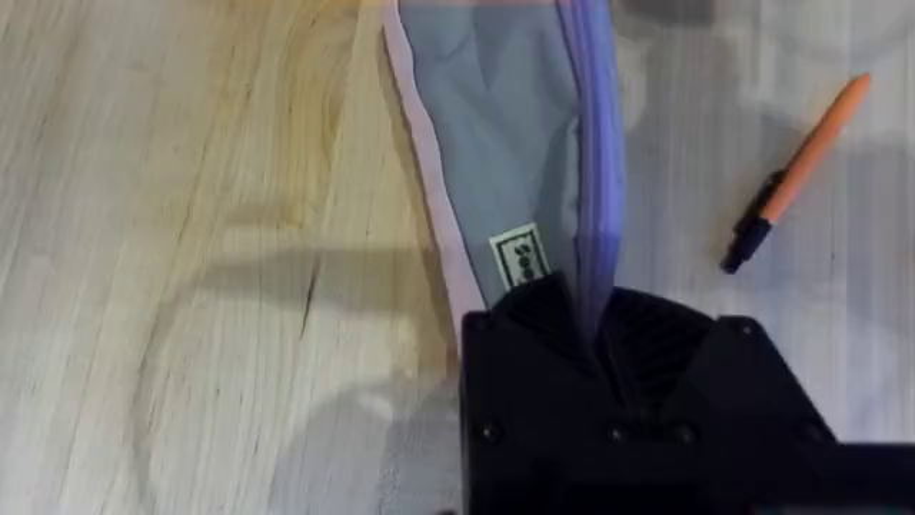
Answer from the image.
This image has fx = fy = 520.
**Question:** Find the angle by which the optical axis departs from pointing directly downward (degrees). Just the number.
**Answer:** 12

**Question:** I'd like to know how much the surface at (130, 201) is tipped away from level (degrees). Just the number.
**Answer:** 0

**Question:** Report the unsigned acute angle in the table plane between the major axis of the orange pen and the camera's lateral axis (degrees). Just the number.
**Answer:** 49

